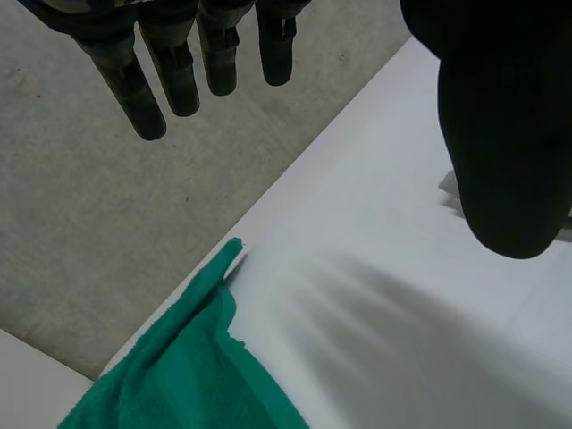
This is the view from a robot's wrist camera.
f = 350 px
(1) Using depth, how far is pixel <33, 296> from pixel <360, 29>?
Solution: 78.8 cm
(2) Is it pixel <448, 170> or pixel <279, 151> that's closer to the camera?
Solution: Pixel <448, 170>
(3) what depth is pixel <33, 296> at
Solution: 58.6 cm
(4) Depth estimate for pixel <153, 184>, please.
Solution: 62.4 cm
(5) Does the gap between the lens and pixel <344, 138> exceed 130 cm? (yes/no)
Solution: No
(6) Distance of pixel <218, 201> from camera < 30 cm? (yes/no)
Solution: No
